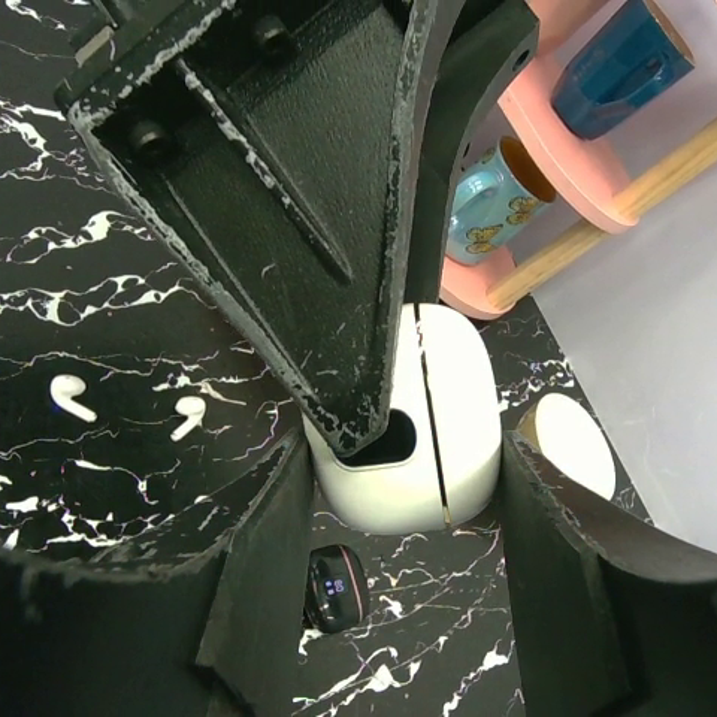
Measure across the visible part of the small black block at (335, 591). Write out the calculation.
True span: about 5.3 cm
Opposite edges: (331, 546), (339, 632)
Span in pixels = sqrt((339 - 331)^2 + (632 - 546)^2) = 86 px
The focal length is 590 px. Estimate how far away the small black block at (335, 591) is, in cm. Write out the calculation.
Depth = focal length * true span / span in pixels = 590 * 5.3 / 86 = 36.4 cm
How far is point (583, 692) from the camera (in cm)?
7.1
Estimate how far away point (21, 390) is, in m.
0.329
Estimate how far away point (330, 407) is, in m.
0.120
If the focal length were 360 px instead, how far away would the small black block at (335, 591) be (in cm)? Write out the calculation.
Depth = focal length * true span / span in pixels = 360 * 5.3 / 86 = 22.2 cm
